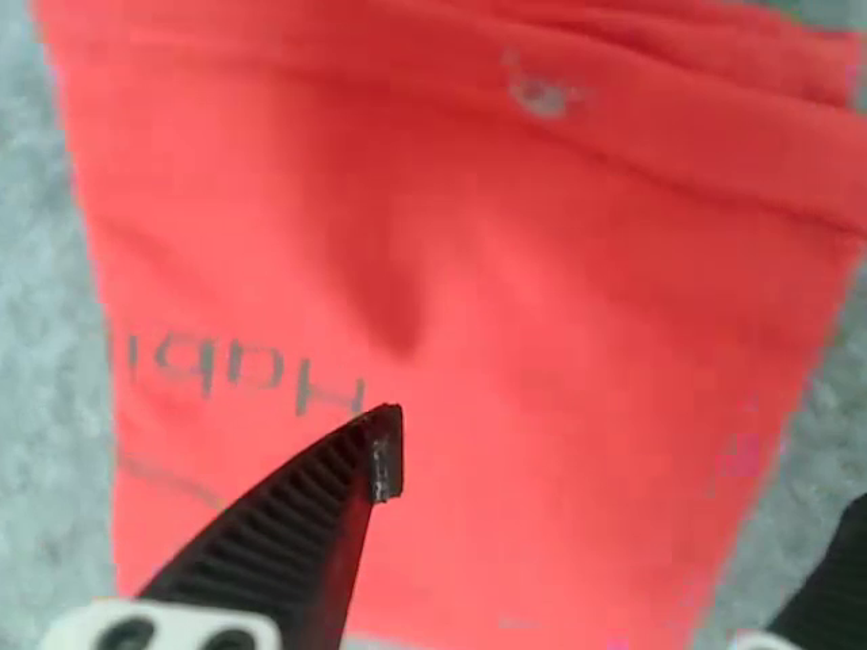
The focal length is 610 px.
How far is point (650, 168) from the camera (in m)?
0.14
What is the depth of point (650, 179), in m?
0.14
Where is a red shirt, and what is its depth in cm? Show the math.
Position in the image: (542, 244)
Edge pixels: (110, 324), (831, 324)
Size in pixels = 831 − 110 = 721 px
Real size ≈ 17.8 cm
Distance from the camera = focal length × real size / size in pixels = 610 × 17.8 / 721 = 15.1 cm
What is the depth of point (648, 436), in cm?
16.0
